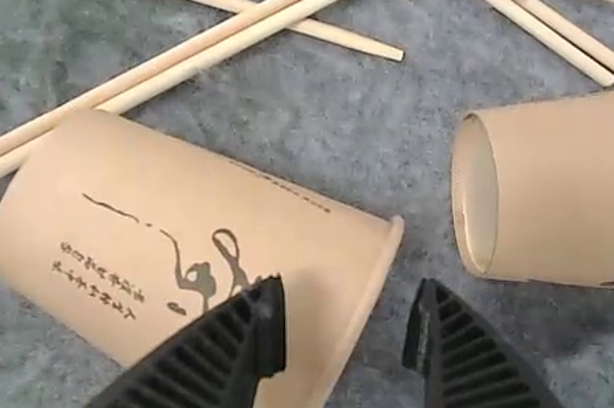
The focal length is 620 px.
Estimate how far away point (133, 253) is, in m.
0.139
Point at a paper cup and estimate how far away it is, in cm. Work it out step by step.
Pixel: (128, 229)
Endpoints: (8, 190), (349, 355)
Size in the image = √((349 − 8)² + (355 − 190)²) = 379 px
Actual size ≈ 8.7 cm
Distance = focal length × actual size / size in the image = 620 × 8.7 / 379 = 14.2 cm
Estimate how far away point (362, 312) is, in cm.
13.4
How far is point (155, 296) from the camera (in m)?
0.137
